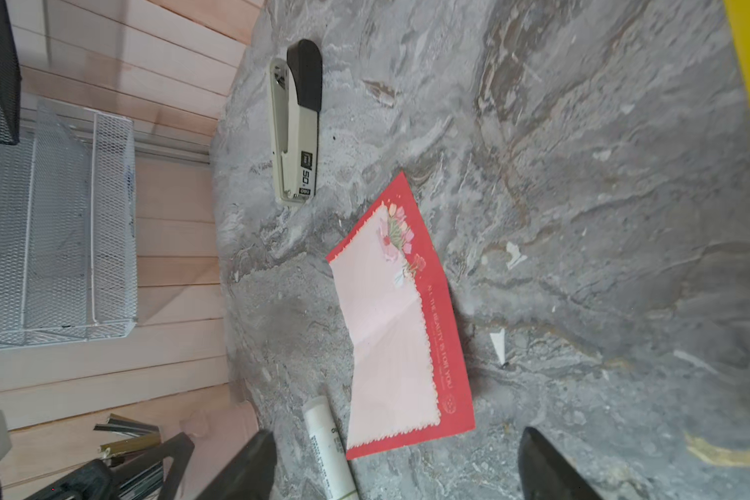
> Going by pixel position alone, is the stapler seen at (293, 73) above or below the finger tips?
Above.
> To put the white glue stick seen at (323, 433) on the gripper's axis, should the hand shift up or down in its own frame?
Down.
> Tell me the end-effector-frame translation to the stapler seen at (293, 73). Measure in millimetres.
Left: 95 millimeters, then up: 91 millimeters, then forward: 309 millimeters.
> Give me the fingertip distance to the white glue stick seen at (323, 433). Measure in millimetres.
Around 240 millimeters.
